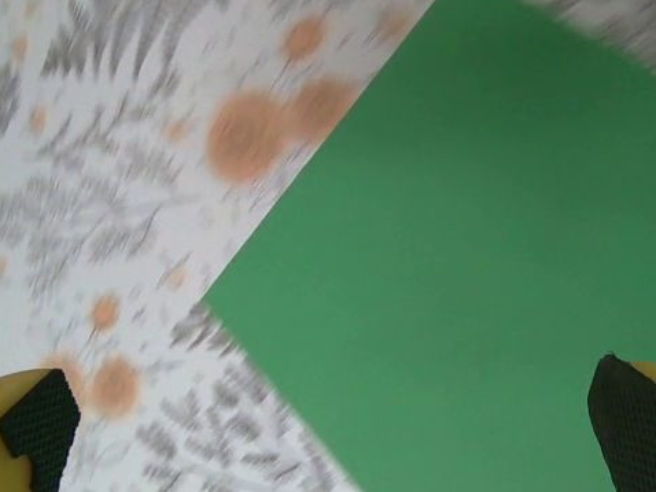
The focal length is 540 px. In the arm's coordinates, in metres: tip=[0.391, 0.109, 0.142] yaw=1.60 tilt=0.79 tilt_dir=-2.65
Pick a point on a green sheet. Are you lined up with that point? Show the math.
Green sheet: at (522, 210)
Going straight down, the gripper lands at: (469, 349)
Offset right in the picture ≈ 0.025 m
Offset up in the picture ≈ 0.051 m
Picture right, in the arm's axes = (cos(yaw), sin(yaw)) = (cos(1.60), sin(1.60)) = (-0.029, 1.000)
Picture up, in the arm's axes = (-sin(yaw), cos(yaw)) = (-1.000, -0.029)
Move = offset right × picture right + offset up × picture up = 0.025 × (-0.029, 1.000) + 0.051 × (-1.000, -0.029) = (-0.052, 0.024) m
Target = tip + move = (0.391, 0.109) + (-0.052, 0.024) = (0.339, 0.133) m
Distance to move = √((-0.052)² + 0.024²) = 0.057 m
Lined up (within 0.02 m)? 0.057 ≥ 0.02, so no
